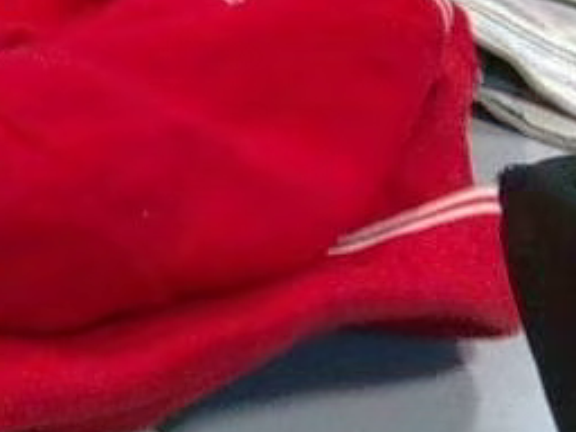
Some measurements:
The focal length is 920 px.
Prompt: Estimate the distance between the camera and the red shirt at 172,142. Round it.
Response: Roughly 18 centimeters

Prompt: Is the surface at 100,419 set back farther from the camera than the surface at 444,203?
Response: No

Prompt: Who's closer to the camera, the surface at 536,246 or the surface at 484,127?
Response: The surface at 536,246

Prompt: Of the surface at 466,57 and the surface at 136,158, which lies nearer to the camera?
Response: The surface at 136,158

